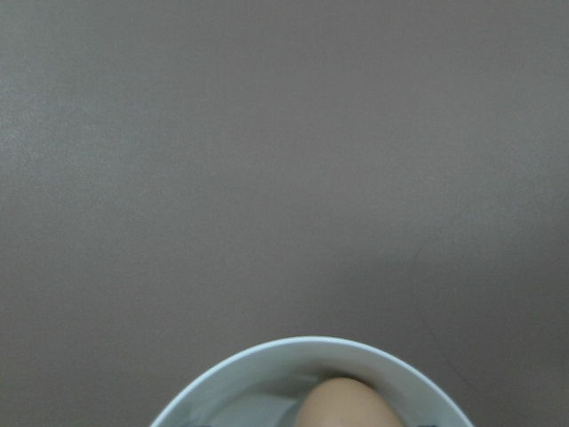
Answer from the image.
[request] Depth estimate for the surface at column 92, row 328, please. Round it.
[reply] 17 cm
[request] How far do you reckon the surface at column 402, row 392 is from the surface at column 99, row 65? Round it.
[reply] 21 cm
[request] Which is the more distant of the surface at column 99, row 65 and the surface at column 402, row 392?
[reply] the surface at column 99, row 65
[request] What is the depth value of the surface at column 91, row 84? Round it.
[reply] 21 cm
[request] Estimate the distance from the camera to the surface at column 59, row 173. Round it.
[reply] 19 cm
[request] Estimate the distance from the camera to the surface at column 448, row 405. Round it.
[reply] 13 cm
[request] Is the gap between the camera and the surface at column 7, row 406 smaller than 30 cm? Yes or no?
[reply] yes
